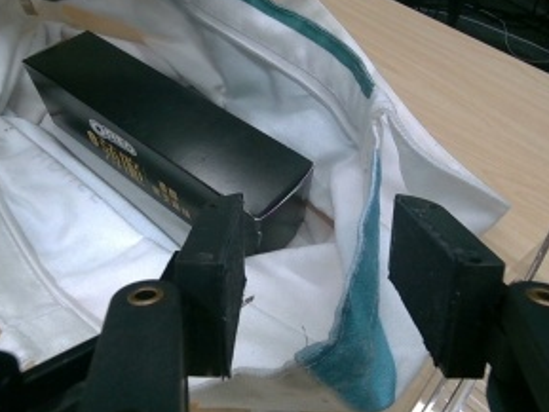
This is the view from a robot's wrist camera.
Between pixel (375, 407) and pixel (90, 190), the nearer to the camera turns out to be pixel (375, 407).
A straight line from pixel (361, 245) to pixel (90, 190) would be 175 mm long.
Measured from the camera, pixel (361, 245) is 130 mm away.
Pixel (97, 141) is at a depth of 258 mm.
